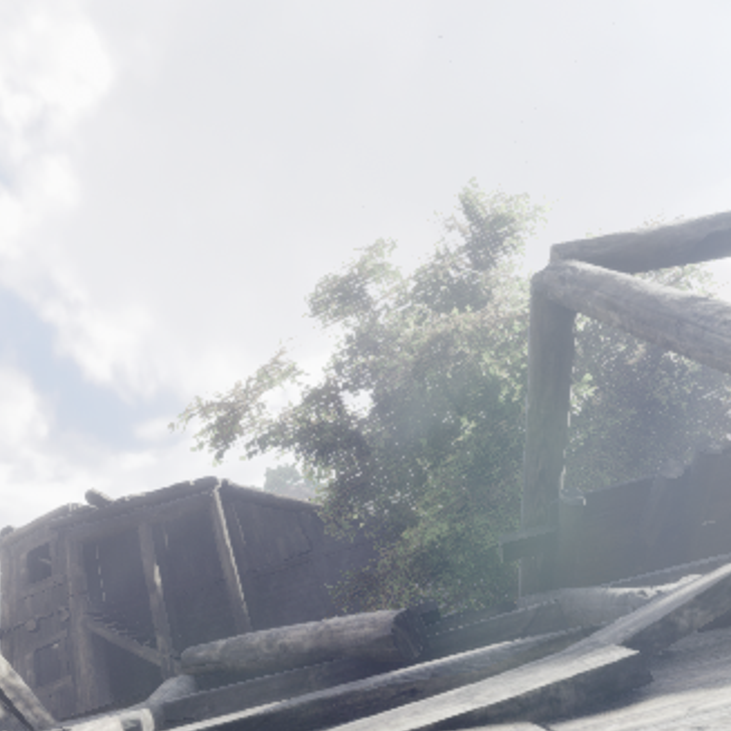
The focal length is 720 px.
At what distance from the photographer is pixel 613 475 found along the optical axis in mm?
12490

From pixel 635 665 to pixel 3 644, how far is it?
74.2 feet

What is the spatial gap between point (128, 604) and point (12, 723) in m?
17.4

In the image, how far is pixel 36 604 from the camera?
21.4 m

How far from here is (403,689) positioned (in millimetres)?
3806

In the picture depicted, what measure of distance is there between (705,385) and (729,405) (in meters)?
1.75

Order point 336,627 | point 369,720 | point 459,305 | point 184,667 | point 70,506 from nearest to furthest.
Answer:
point 369,720, point 336,627, point 184,667, point 459,305, point 70,506

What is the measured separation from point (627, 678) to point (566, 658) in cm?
30

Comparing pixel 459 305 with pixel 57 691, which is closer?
pixel 459 305

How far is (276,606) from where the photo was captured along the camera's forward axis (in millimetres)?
23412

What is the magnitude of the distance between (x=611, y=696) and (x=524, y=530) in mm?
6550

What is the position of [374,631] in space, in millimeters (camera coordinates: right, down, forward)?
(40, 2538, 7262)

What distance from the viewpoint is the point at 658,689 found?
274 centimetres

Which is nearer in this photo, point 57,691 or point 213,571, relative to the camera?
point 57,691

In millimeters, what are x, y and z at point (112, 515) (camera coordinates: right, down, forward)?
(-8168, 4718, 22816)

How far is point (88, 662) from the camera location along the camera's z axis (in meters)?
20.6

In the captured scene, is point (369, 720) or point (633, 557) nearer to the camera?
point (369, 720)

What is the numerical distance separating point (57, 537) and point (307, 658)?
1665cm

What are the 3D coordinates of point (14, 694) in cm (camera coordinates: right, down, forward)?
(-351, 323, 717)

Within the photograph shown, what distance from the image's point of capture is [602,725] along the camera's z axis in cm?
237

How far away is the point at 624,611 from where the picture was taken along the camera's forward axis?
258 inches

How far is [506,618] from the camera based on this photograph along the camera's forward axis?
305 inches

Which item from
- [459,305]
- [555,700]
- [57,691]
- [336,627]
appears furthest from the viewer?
[57,691]
